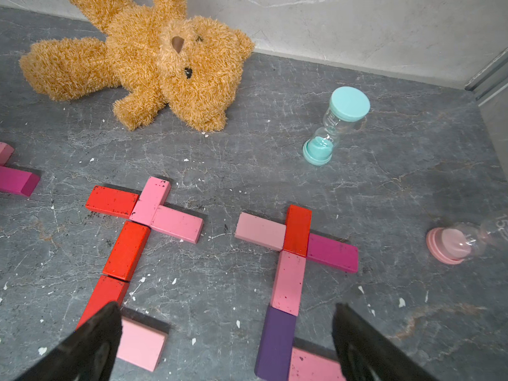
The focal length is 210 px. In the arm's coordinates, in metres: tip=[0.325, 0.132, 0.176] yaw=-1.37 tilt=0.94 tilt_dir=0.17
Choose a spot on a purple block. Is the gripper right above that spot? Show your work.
Purple block: pixel (277, 367)
Going straight down, the gripper lands at: (224, 311)
Offset right in the picture ≈ 0.054 m
Offset up in the picture ≈ -0.045 m
Picture right, in the arm's axes = (cos(yaw), sin(yaw)) = (cos(-1.37), sin(-1.37)) = (0.199, -0.980)
Picture up, in the arm's axes = (-sin(yaw), cos(yaw)) = (0.980, 0.199)
Move = offset right × picture right + offset up × picture up = 0.054 × (0.199, -0.980) + (-0.045) × (0.980, 0.199) = (-0.033, -0.062) m
Goal = tip + move = (0.325, 0.132) + (-0.033, -0.062) = (0.292, 0.070) m
Length of the move = √((-0.033)² + (-0.062)²) = 0.070 m
Lined up (within 0.02 m)? 0.070 ≥ 0.02, so no
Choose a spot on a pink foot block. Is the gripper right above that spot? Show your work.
Pink foot block: pixel (258, 230)
Going straight down, the gripper lands at: (224, 311)
Offset right in the picture ≈ 0.041 m
Offset up in the picture ≈ 0.082 m
Picture right, in the arm's axes = (cos(yaw), sin(yaw)) = (cos(-1.37), sin(-1.37)) = (0.199, -0.980)
Picture up, in the arm's axes = (-sin(yaw), cos(yaw)) = (0.980, 0.199)
Move = offset right × picture right + offset up × picture up = 0.041 × (0.199, -0.980) + 0.082 × (0.980, 0.199) = (0.089, -0.024) m
Goal = tip + move = (0.325, 0.132) + (0.089, -0.024) = (0.414, 0.108) m
Length of the move = √(0.089² + (-0.024)²) = 0.092 m
Lined up (within 0.02 m)? 0.092 ≥ 0.02, so no
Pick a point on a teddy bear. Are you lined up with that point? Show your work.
Teddy bear: pixel (176, 60)
Going straight down, the gripper lands at: (224, 311)
Offset right in the picture ≈ -0.066 m
Offset up in the picture ≈ 0.261 m
Picture right, in the arm's axes = (cos(yaw), sin(yaw)) = (cos(-1.37), sin(-1.37)) = (0.199, -0.980)
Picture up, in the arm's axes = (-sin(yaw), cos(yaw)) = (0.980, 0.199)
Move = offset right × picture right + offset up × picture up = -0.066 × (0.199, -0.980) + 0.261 × (0.980, 0.199) = (0.243, 0.117) m
Goal = tip + move = (0.325, 0.132) + (0.243, 0.117) = (0.568, 0.249) m
Length of the move = √(0.243² + 0.117²) = 0.270 m
Lined up (within 0.02 m)? 0.270 ≥ 0.02, so no
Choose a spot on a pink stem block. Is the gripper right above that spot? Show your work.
Pink stem block: pixel (174, 223)
Going straight down, the gripper lands at: (224, 311)
Offset right in the picture ≈ -0.064 m
Offset up in the picture ≈ 0.091 m
Picture right, in the arm's axes = (cos(yaw), sin(yaw)) = (cos(-1.37), sin(-1.37)) = (0.199, -0.980)
Picture up, in the arm's axes = (-sin(yaw), cos(yaw)) = (0.980, 0.199)
Move = offset right × picture right + offset up × picture up = -0.064 × (0.199, -0.980) + 0.091 × (0.980, 0.199) = (0.076, 0.081) m
Goal = tip + move = (0.325, 0.132) + (0.076, 0.081) = (0.401, 0.213) m
Length of the move = √(0.076² + 0.081²) = 0.111 m
Lined up (within 0.02 m)? 0.111 ≥ 0.02, so no
